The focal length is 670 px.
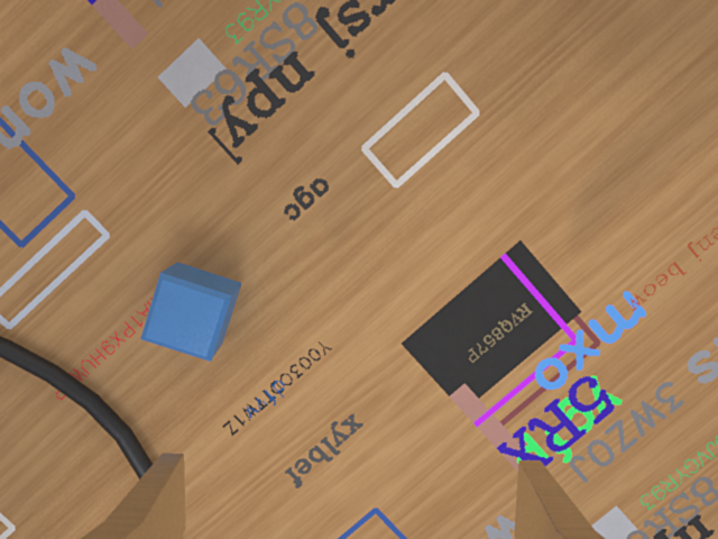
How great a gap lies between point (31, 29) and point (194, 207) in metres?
0.071

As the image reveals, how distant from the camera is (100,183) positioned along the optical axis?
8.20 inches

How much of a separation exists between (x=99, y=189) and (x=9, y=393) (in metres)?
0.075

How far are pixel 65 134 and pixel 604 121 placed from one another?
16.8cm

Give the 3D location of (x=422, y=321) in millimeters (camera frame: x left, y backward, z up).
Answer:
(-21, -218, -17)

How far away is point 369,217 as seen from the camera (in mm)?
212

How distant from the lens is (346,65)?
0.204 metres

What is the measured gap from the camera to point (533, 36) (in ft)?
0.671

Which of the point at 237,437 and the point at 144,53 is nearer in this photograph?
the point at 144,53

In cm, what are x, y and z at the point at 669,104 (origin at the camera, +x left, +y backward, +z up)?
(-9.7, -20.9, 5.2)

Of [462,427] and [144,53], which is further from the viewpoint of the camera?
[462,427]

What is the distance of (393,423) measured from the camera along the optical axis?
224 mm

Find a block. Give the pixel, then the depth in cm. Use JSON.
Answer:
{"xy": [191, 310], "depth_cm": 19.2}

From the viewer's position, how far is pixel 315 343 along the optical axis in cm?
21.8

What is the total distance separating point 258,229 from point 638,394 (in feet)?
0.453

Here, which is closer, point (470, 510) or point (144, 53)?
point (144, 53)

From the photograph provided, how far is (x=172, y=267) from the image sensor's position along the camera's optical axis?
0.661 ft

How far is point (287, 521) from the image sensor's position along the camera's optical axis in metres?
0.228
